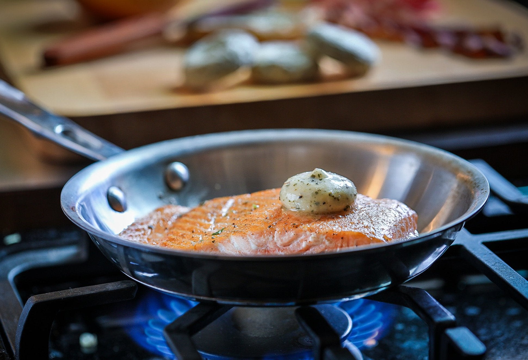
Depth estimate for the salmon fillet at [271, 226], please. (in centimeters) The salmon fillet at [271, 226] sits about 40.5 cm away.
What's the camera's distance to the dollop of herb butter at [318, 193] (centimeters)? Roughly 40.4 cm.
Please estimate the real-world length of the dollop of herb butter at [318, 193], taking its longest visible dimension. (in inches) It measures roughly 1.4 in.
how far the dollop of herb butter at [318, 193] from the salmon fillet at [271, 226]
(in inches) Roughly 1.1 in.
